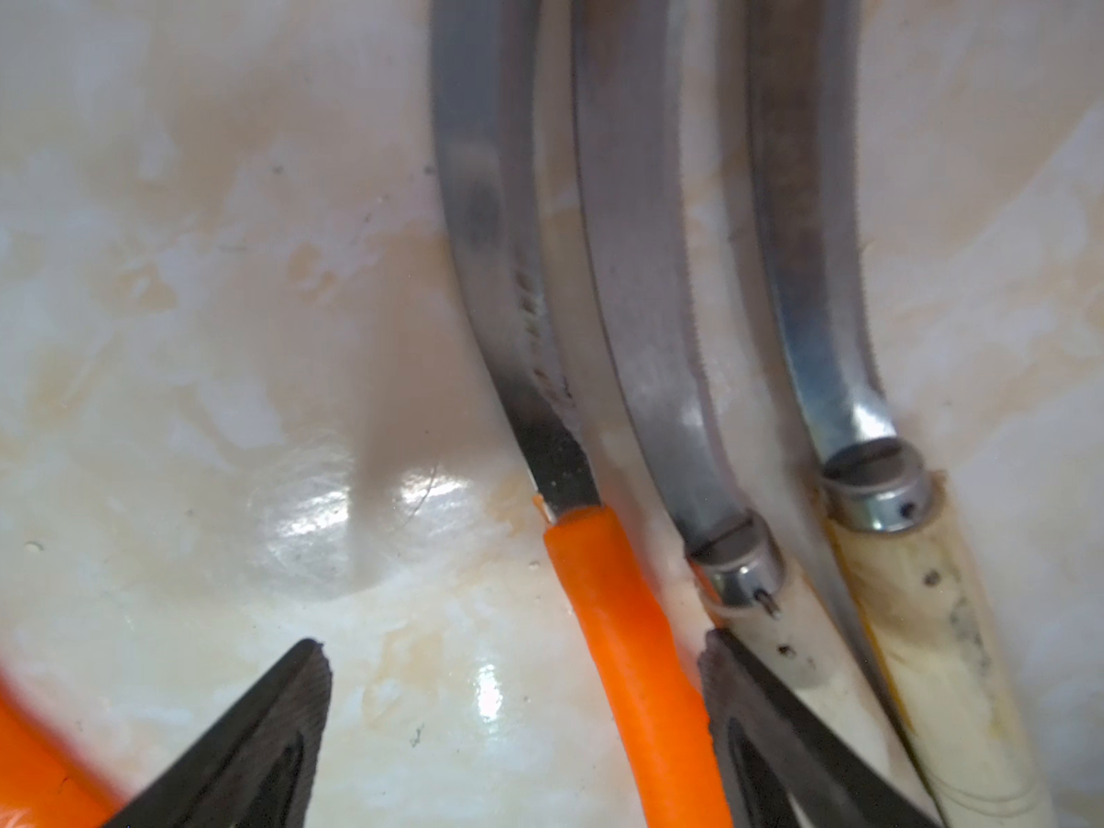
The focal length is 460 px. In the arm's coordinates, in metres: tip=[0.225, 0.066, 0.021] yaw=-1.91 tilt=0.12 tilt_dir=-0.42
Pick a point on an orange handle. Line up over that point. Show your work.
Orange handle: at (657, 705)
Going straight down, the gripper lands at: (518, 602)
Gap right in the image ≈ 0.033 m
Gap up in the image ≈ -0.019 m
Image right, in the arm's axes = (cos(yaw), sin(yaw)) = (cos(-1.91), sin(-1.91)) = (-0.333, -0.943)
Image up, in the arm's axes = (-sin(yaw), cos(yaw)) = (0.943, -0.333)
Move = gap right · image right + gap up · image up = 0.033 · (-0.333, -0.943) + (-0.019) · (0.943, -0.333) = (-0.029, -0.025) m
Goal = tip + move = (0.225, 0.066) + (-0.029, -0.025) = (0.196, 0.041) m
Distance to move = √((-0.029)² + (-0.025)²) = 0.038 m
Lined up to begin with (within 0.02 m)? 0.038 ≥ 0.02, so no
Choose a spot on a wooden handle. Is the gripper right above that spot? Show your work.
Wooden handle: at (911, 573)
Going straight down, the gripper lands at: (518, 602)
Gap right in the image ≈ 0.075 m
Gap up in the image ≈ 0.021 m
Image right, in the arm's axes = (cos(yaw), sin(yaw)) = (cos(-1.91), sin(-1.91)) = (-0.333, -0.943)
Image up, in the arm's axes = (-sin(yaw), cos(yaw)) = (0.943, -0.333)
Move = gap right · image right + gap up · image up = 0.075 · (-0.333, -0.943) + 0.021 · (0.943, -0.333) = (-0.005, -0.078) m
Goal = tip + move = (0.225, 0.066) + (-0.005, -0.078) = (0.220, -0.012) m
Distance to move = √((-0.005)² + (-0.078)²) = 0.078 m
Lined up (within 0.02 m)? 0.078 ≥ 0.02, so no
